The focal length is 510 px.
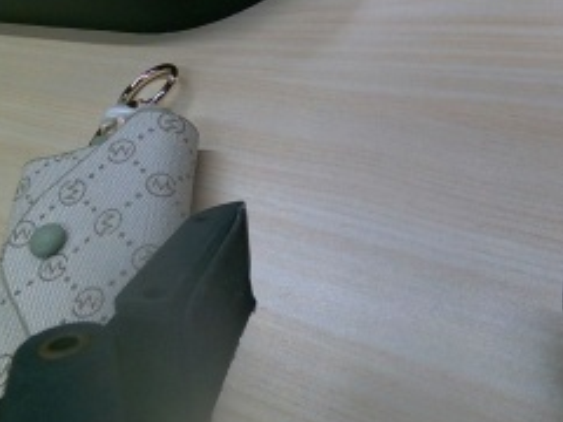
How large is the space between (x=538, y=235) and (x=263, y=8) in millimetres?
147

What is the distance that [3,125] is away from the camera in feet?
0.797

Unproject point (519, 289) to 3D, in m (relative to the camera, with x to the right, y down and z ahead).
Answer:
(0.062, 0.021, 0.125)

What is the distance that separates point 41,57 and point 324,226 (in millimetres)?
179

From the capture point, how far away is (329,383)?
0.441 ft

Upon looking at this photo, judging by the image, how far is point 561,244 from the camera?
12.6 cm

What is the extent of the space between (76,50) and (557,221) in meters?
0.221

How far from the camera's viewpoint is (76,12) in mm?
244

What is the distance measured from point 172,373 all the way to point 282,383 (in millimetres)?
75

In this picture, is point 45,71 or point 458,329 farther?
point 45,71

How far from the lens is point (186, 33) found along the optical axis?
0.742 feet

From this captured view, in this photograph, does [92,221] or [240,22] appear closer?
[92,221]

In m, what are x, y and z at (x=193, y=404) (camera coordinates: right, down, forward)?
(-0.012, 0.027, 0.074)

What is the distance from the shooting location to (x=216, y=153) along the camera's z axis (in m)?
0.187

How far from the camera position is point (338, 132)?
0.171 m

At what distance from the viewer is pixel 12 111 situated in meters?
0.246

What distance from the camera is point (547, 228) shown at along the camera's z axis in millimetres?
129

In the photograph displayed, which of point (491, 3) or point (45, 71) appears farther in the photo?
point (45, 71)

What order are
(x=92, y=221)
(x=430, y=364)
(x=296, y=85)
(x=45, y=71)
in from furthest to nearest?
1. (x=45, y=71)
2. (x=296, y=85)
3. (x=92, y=221)
4. (x=430, y=364)

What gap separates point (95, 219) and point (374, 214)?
81mm

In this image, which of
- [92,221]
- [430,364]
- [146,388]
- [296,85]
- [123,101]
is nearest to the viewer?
[146,388]

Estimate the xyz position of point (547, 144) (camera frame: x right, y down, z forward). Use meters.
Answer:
(0.078, -0.020, 0.140)
